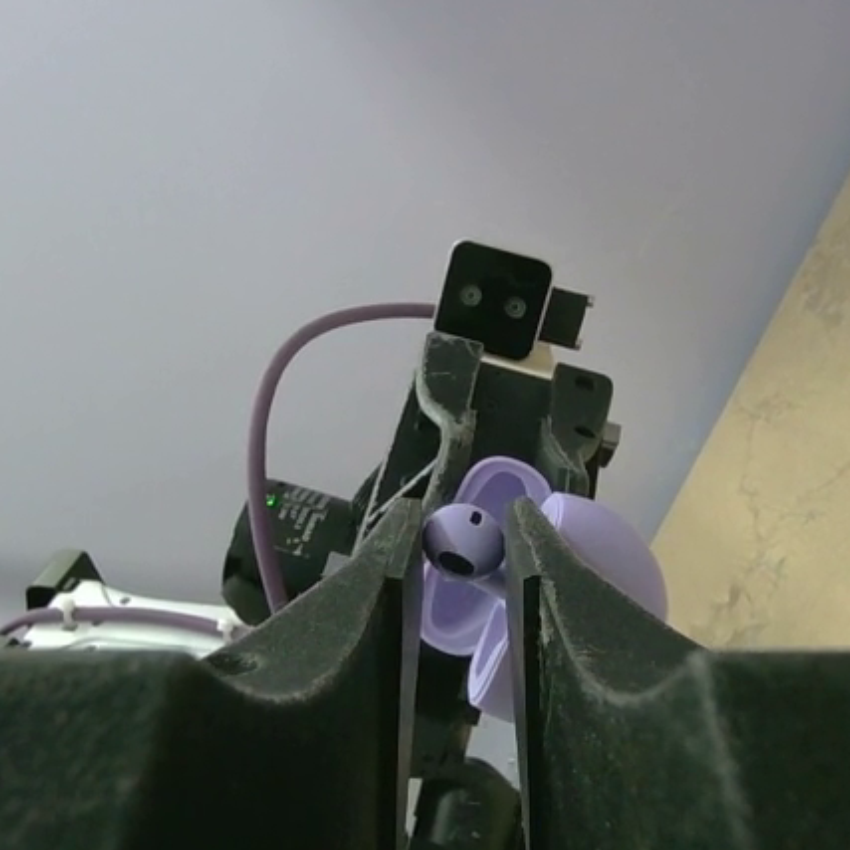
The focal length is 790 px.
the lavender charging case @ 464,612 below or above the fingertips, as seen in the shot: below
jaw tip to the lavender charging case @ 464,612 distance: 3.4 centimeters
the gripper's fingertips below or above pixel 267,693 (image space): above
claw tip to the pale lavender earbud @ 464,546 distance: 0.6 centimeters
